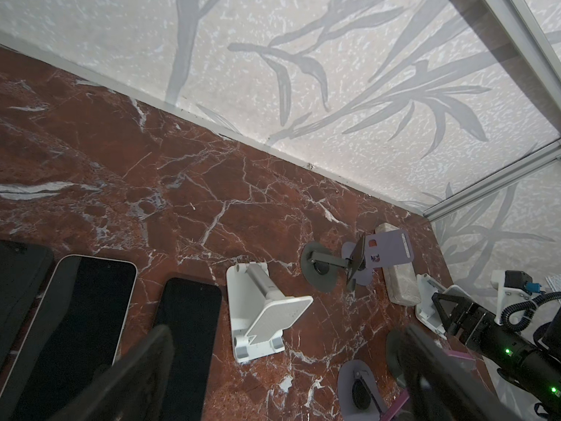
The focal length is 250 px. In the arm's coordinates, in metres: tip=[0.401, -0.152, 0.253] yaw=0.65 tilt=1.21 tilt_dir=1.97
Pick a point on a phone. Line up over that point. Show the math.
Phone: at (72, 341)
Spot straight below the gripper: (157, 380)
Error right in the picture ≈ -0.083 m
Error up in the picture ≈ 0.024 m
Picture right, in the arm's axes = (cos(yaw), sin(yaw)) = (cos(0.65), sin(0.65)) = (0.796, 0.605)
Picture up, in the arm's axes = (-sin(yaw), cos(yaw)) = (-0.605, 0.796)
Move = error right × picture right + error up × picture up = -0.083 × (0.796, 0.605) + 0.024 × (-0.605, 0.796) = (-0.081, -0.031) m
Goal = tip + move = (0.401, -0.152) + (-0.081, -0.031) = (0.320, -0.183) m
Length of the move = √((-0.081)² + (-0.031)²) = 0.087 m
Lined up before the move (within 0.02 m)? 0.087 ≥ 0.02, so no
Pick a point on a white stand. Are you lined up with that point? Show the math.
White stand: at (263, 312)
Spot straight below the gripper: (157, 380)
Error right in the picture ≈ 0.070 m
Error up in the picture ≈ 0.051 m
Picture right, in the arm's axes = (cos(yaw), sin(yaw)) = (cos(0.65), sin(0.65)) = (0.796, 0.605)
Picture up, in the arm's axes = (-sin(yaw), cos(yaw)) = (-0.605, 0.796)
Move = error right × picture right + error up × picture up = 0.070 × (0.796, 0.605) + 0.051 × (-0.605, 0.796) = (0.025, 0.083) m
Goal = tip + move = (0.401, -0.152) + (0.025, 0.083) = (0.426, -0.069) m
Length of the move = √(0.025² + 0.083²) = 0.087 m
Lined up (within 0.02 m)? 0.087 ≥ 0.02, so no
